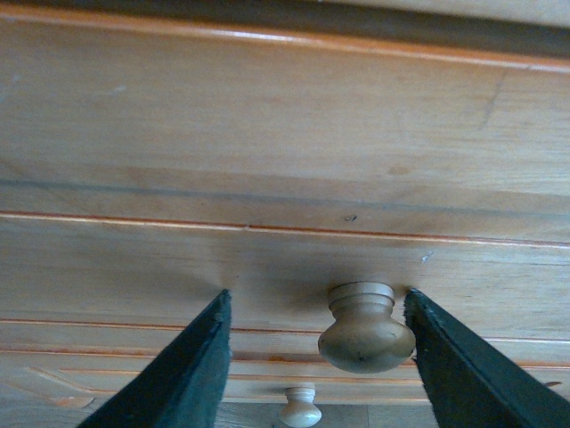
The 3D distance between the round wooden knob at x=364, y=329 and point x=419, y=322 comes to 14 mm.
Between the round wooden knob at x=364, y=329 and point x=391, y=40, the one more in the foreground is point x=391, y=40.
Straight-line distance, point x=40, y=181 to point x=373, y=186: 58 mm.
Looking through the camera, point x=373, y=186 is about 61 mm away.
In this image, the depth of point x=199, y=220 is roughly 70 mm.
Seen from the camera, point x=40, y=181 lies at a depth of 61 mm.
